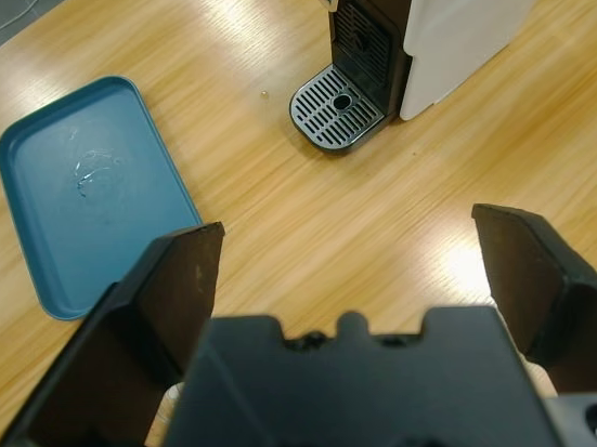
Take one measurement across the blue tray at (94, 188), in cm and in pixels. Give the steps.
Physical size ≈ 17.1 cm
Edge pixels: (18, 233), (169, 159)
Size in pixels = √((169 − 18)² + (233 − 159)²) = 168 px
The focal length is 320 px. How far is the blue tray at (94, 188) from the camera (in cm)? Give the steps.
Distance = focal length × physical size / size in pixels = 320 × 17.1 / 168 = 32.6 cm
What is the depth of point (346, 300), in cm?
31.6
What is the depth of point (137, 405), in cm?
7.6
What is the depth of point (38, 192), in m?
0.339
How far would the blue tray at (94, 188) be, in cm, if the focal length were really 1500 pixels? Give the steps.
Distance = focal length × physical size / size in pixels = 1500 × 17.1 / 168 = 152.7 cm
